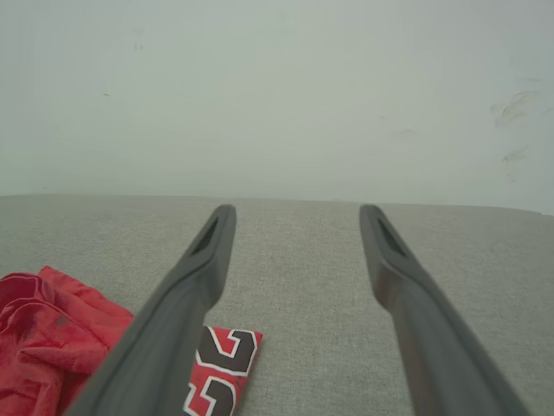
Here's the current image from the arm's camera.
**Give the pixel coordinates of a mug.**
I'd need a view that shows the mug, and this one doesn't.

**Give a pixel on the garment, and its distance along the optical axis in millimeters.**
[14, 327], 223 mm

